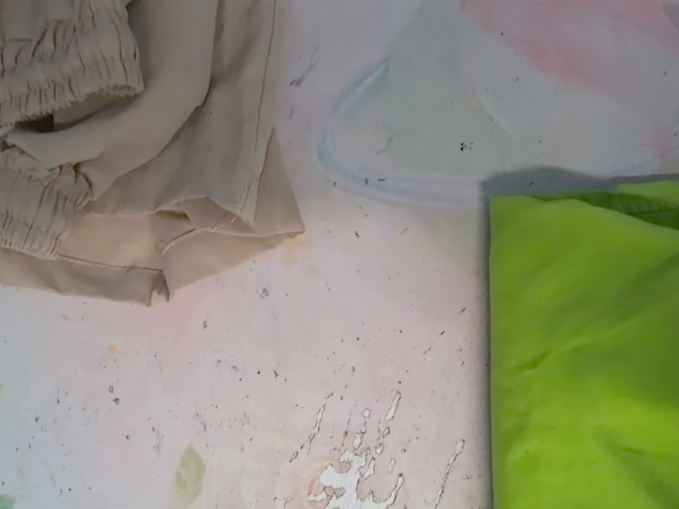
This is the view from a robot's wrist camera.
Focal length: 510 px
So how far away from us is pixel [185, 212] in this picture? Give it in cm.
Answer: ~28.2 cm
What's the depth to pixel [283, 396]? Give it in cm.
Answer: ~28.3 cm
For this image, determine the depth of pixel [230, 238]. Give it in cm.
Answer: ~28.7 cm
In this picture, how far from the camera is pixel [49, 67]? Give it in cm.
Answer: ~24.1 cm
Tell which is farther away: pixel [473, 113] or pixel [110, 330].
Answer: pixel [473, 113]
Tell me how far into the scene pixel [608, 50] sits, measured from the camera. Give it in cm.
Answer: ~34.7 cm
